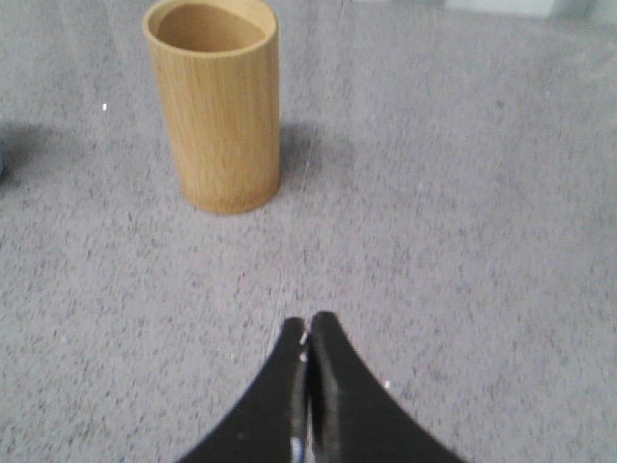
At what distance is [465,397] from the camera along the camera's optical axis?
11.46 inches

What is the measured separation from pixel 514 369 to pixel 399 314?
0.236 feet

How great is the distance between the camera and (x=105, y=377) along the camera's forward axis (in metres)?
0.290

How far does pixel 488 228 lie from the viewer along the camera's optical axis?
1.240 ft

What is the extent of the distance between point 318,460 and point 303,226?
0.279 m

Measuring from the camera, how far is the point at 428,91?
0.496m

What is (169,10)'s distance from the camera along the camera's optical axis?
32.0 cm

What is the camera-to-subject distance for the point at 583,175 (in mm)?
421

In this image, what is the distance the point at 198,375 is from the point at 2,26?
1.560 ft

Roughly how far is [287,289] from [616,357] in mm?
203

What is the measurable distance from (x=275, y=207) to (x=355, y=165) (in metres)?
0.082

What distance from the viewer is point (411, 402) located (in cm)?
28.8

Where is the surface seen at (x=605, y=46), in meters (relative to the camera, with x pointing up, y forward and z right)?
(0.206, 0.568, 0.330)

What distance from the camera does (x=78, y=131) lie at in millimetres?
433

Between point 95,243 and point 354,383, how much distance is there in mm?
310

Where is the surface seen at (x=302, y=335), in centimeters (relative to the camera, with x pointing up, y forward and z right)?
(-2.1, 10.2, -0.1)

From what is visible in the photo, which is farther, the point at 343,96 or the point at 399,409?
the point at 343,96

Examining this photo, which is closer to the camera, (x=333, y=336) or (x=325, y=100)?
(x=333, y=336)

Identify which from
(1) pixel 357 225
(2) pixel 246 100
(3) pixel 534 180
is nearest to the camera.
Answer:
(2) pixel 246 100

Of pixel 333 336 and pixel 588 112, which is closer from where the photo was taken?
pixel 333 336

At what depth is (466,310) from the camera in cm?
32.9

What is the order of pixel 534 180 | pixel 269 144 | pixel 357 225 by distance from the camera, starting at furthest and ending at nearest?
pixel 534 180 → pixel 357 225 → pixel 269 144

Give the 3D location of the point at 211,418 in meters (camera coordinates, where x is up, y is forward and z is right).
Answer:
(-0.100, 0.277, -0.052)
